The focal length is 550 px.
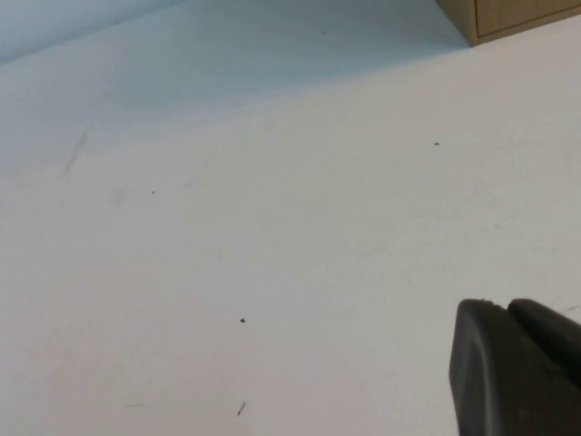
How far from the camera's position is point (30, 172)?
1.344ft

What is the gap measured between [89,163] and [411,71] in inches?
9.12

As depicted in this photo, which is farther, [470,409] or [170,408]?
[170,408]

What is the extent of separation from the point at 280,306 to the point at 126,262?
0.337 feet

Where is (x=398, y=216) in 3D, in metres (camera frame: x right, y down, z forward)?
(0.054, -0.003, 0.280)

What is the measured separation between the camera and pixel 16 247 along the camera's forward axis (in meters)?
0.351

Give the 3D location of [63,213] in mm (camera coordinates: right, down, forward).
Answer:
(-149, -7, 363)

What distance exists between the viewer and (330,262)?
0.891ft

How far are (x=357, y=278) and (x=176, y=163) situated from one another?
0.539 ft

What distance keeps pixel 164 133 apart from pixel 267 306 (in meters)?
0.186

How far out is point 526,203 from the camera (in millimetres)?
264

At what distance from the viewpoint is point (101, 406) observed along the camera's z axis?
0.250m

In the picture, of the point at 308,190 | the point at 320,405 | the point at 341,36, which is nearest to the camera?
the point at 320,405

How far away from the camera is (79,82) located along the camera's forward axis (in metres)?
0.495

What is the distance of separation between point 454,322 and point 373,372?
0.041 m

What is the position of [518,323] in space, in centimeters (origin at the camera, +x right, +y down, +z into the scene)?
(4.2, 1.9, 10.3)

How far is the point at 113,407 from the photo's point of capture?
24.8 cm

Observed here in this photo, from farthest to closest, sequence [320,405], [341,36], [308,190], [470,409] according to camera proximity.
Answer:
[341,36] → [308,190] → [320,405] → [470,409]

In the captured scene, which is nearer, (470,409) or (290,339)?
(470,409)

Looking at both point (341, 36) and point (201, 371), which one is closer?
point (201, 371)

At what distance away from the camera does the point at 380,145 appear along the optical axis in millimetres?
321

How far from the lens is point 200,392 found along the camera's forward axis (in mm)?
241

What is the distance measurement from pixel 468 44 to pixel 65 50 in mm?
394
